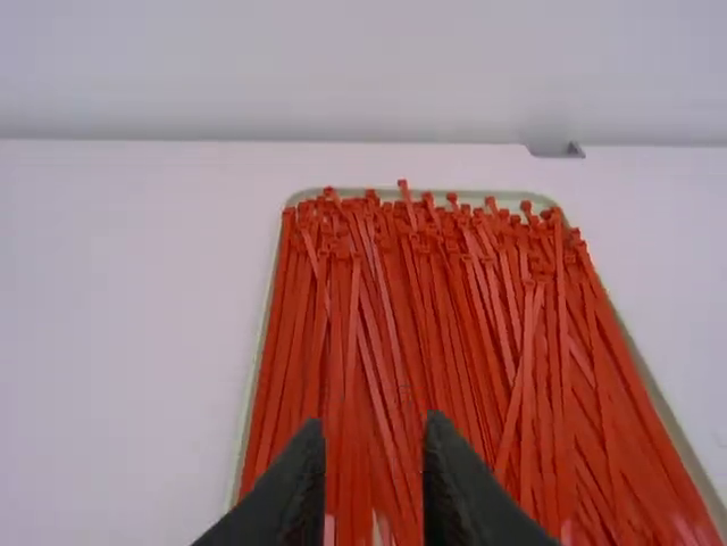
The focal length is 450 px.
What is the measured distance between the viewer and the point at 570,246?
380 millimetres

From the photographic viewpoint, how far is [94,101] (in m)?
0.500

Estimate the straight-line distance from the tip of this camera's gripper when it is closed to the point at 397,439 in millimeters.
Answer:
170

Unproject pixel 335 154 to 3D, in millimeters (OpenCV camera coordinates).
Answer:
(-42, -138, 499)

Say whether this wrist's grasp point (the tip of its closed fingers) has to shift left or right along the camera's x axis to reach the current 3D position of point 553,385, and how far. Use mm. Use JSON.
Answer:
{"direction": "right", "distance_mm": 114}

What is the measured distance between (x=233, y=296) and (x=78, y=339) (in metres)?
0.106

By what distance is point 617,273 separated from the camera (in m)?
0.374

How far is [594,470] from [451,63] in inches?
16.76

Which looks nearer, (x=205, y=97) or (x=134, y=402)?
(x=134, y=402)

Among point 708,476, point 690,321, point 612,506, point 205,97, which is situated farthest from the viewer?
point 205,97

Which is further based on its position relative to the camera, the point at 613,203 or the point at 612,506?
the point at 613,203

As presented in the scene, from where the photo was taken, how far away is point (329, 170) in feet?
1.551

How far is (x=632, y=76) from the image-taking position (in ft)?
1.676

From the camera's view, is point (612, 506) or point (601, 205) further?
point (601, 205)

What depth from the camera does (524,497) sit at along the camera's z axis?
232mm

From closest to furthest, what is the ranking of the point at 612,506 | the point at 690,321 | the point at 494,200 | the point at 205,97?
1. the point at 612,506
2. the point at 690,321
3. the point at 494,200
4. the point at 205,97

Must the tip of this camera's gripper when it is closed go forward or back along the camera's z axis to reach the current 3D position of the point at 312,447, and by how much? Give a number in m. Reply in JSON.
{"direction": "back", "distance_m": 0.018}

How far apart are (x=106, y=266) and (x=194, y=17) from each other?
27.5 cm

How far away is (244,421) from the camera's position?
263mm

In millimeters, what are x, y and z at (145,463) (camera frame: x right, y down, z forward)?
(-127, 104, 245)

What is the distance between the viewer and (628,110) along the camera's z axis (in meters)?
0.539

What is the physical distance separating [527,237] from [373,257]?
0.453 ft

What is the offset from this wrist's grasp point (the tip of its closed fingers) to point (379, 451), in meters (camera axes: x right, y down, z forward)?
(0.003, 0.064, 0.156)

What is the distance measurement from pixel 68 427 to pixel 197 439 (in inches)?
3.03

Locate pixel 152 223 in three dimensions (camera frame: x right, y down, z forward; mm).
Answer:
(-198, -48, 396)

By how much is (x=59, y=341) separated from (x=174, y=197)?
17.5cm

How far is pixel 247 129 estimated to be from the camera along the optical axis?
53.1 cm
